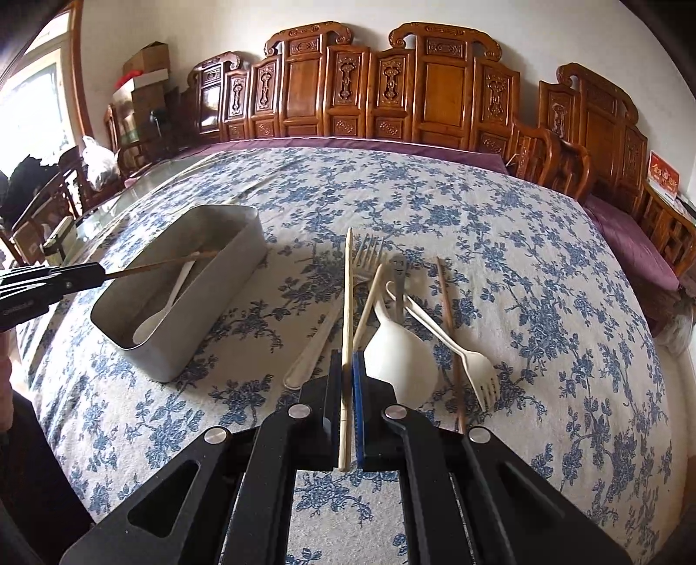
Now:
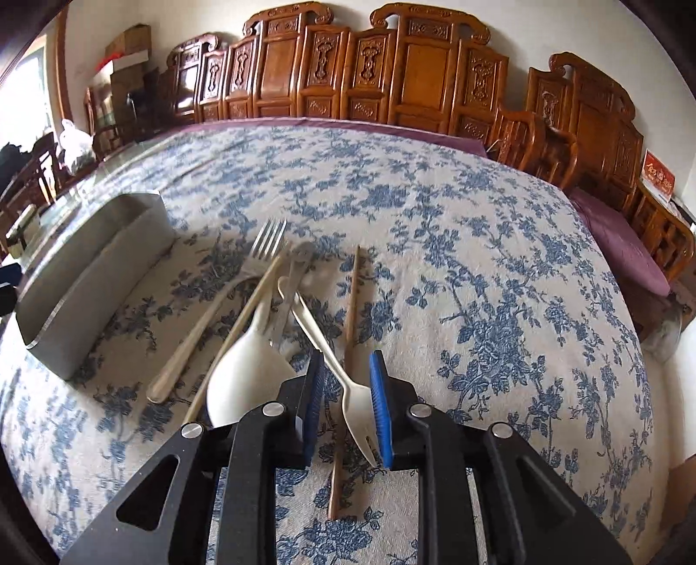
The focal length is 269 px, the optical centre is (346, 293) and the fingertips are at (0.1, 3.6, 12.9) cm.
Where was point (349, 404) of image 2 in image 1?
[468, 367]
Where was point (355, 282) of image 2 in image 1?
[443, 284]
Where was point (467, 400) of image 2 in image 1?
[532, 363]
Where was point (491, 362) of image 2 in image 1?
[542, 337]
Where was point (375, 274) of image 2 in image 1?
[455, 279]
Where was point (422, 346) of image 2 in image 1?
[497, 328]
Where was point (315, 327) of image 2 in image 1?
[426, 317]
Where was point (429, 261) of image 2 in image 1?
[489, 268]
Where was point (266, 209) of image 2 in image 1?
[348, 225]
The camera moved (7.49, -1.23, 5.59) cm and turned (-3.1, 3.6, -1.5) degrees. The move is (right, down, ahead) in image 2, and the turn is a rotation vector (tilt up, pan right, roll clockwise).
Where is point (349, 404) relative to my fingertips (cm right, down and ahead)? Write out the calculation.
Same point in image 1: (468, 367)
Lens distortion: too large to triangulate
Estimated depth ≈ 14.4 cm
Right of the camera ≈ 0.2 cm
Down from the camera ≈ 6.3 cm
Offset = (right, down, depth) - fingertips = (0.2, 6.3, 14.4) - (0.1, 3.6, 12.9) = (0.1, 2.7, 1.5) cm
Would the fingertips close on that exact spot? no
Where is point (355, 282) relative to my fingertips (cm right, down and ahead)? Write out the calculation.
Same point in image 1: (443, 284)
Lens distortion: too large to triangulate
Estimated depth ≈ 20.6 cm
Right of the camera = (x - centre x) * depth / focal length = (355 - 346) * 20.6 / 269 = 0.7 cm
Down from the camera = (y - centre y) * depth / focal length = (282 - 293) * 20.6 / 269 = -0.8 cm
Offset = (right, down, depth) - fingertips = (0.7, -0.8, 20.6) - (0.1, 3.6, 12.9) = (0.6, -4.4, 7.7) cm
Would the fingertips close on that exact spot? no
